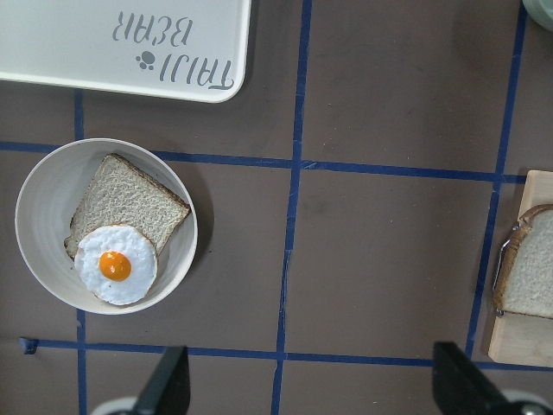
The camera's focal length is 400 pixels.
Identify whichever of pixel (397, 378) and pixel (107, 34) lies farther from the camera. My answer is pixel (397, 378).
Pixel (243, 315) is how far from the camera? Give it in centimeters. Around 49.1 centimeters.
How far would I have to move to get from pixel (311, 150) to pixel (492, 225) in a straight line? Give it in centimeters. About 23.4 centimeters.
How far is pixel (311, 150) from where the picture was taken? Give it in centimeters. 45.8 centimeters or so.
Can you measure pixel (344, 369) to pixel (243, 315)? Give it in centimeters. Around 14.7 centimeters.
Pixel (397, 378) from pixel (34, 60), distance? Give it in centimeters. It comes to 56.6 centimeters.
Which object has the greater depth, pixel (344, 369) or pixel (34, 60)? Pixel (344, 369) is further.
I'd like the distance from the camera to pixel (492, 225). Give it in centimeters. Around 47.7 centimeters.
